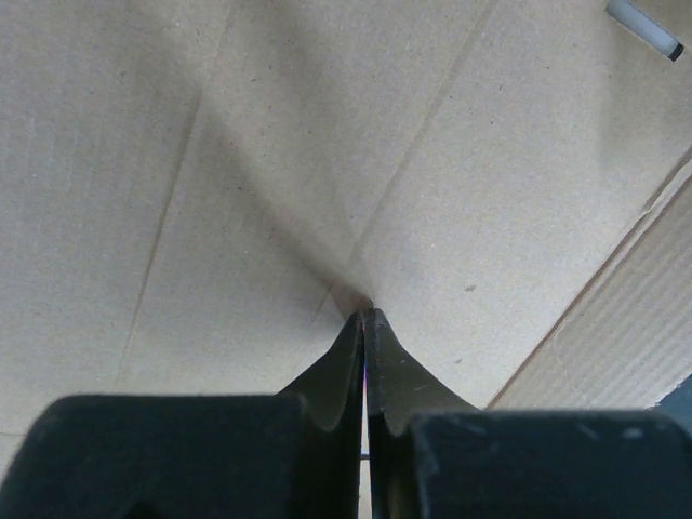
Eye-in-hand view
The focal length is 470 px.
The vector from the box panel at column 225, row 162 to the spot at column 351, row 28 has a length of 4.2 centimetres.
Between the box panel at column 225, row 162 and the spot at column 44, row 381, the one more in the foreground is the box panel at column 225, row 162.
Along the camera's viewing axis, the spot at column 226, row 64 is 9.9 centimetres out.
Relative to the camera, the spot at column 257, row 117 sits at a depth of 10.7 centimetres.
The camera's distance to the spot at column 23, row 212 comes out to 10.8 centimetres.
